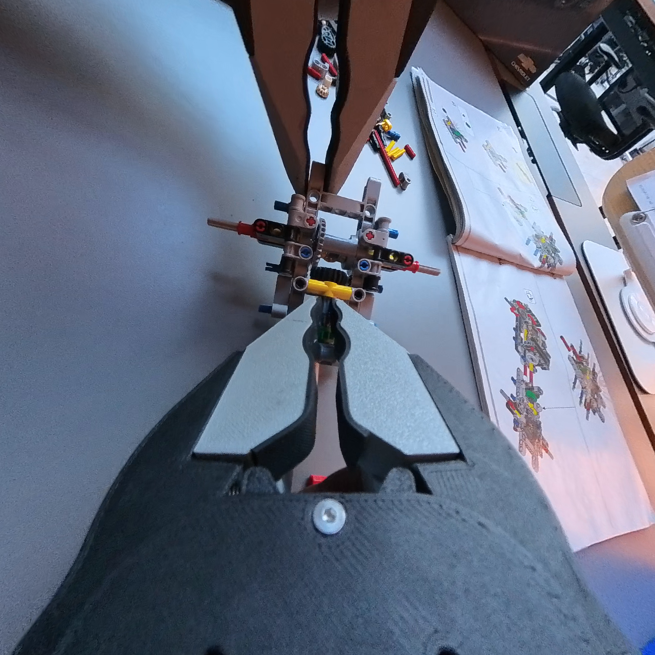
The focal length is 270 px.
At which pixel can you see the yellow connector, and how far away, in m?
[329, 288], 0.147 m

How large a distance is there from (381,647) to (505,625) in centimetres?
1.8

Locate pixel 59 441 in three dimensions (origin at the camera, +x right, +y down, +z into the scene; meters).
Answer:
(-0.112, 0.048, 0.115)

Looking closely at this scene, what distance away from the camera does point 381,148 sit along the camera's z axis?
267 mm

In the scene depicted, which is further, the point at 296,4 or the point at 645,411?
the point at 645,411

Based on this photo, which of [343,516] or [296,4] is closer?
[343,516]

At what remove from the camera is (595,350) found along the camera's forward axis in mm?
323

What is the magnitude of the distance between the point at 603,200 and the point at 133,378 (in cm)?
50.8

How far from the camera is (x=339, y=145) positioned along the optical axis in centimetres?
13.5

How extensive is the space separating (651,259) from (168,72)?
485mm

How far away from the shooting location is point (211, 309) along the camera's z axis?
0.516 ft

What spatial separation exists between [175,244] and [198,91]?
13.2 cm

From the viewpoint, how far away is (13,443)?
0.358 ft

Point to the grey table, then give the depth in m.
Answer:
(106,212), 0.150 m

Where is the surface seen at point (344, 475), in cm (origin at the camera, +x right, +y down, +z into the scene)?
(1.0, 8.5, 15.7)

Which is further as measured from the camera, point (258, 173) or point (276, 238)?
point (258, 173)

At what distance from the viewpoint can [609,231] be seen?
48.0cm

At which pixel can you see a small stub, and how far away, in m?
(324, 340), 0.135 m

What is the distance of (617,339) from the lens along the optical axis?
36.0 centimetres

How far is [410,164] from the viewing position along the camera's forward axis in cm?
28.8
